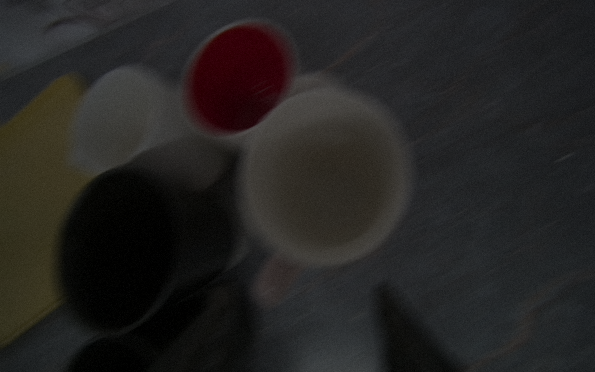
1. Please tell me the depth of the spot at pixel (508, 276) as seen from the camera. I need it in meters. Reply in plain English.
From the viewpoint of this photo, the spot at pixel (508, 276) is 0.161 m away.
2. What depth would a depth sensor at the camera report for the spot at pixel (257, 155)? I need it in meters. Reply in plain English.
The image puts the spot at pixel (257, 155) at a depth of 0.113 m.
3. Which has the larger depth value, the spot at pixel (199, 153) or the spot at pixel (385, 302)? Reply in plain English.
Comparing the spot at pixel (199, 153) with the spot at pixel (385, 302), the object at greater depth is the spot at pixel (199, 153).
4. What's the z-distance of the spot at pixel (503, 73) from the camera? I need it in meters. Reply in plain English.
From the look of it, the spot at pixel (503, 73) is 0.186 m from the camera.
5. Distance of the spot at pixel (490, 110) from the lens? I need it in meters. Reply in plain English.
The camera is separated from the spot at pixel (490, 110) by 0.183 m.
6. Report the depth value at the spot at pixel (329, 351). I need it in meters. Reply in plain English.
In camera coordinates, the spot at pixel (329, 351) has a depth of 0.179 m.
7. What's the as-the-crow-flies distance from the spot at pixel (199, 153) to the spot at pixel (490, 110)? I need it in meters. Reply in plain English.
The spot at pixel (199, 153) and the spot at pixel (490, 110) are 0.254 m apart.
